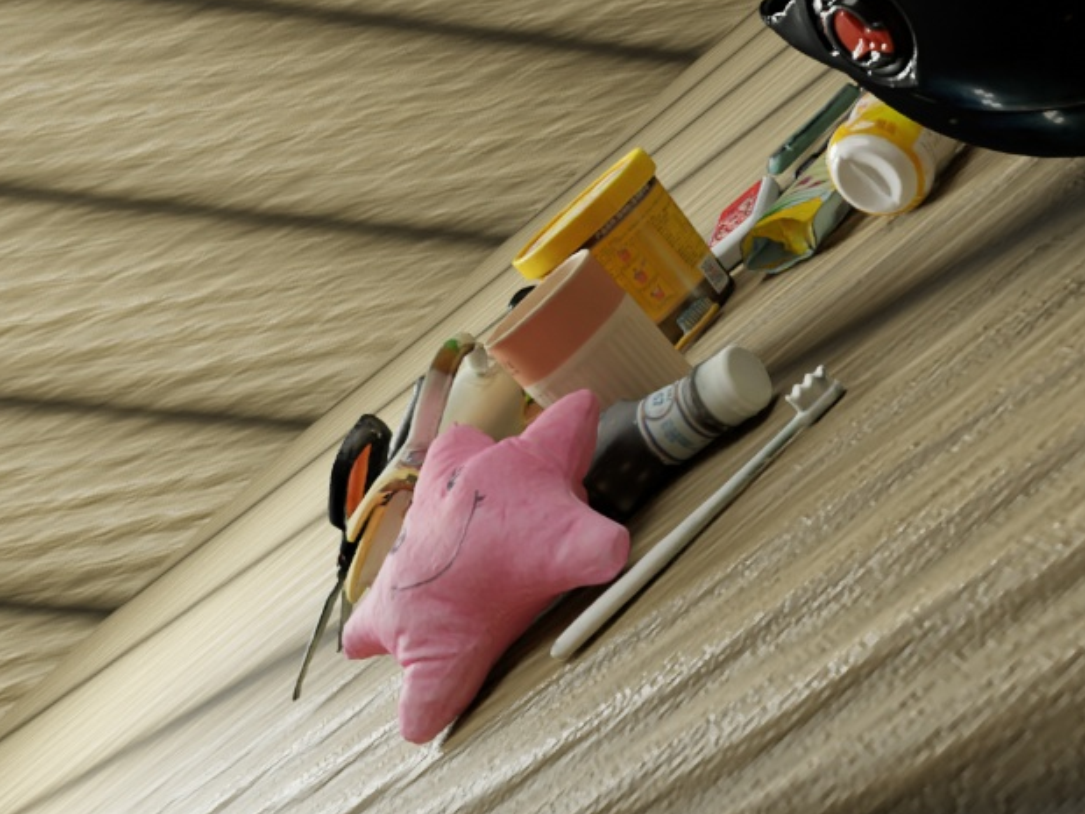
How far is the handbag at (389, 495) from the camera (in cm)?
97.0
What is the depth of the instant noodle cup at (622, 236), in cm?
110.5
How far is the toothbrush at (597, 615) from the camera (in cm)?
72.5
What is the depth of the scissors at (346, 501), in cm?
104.3
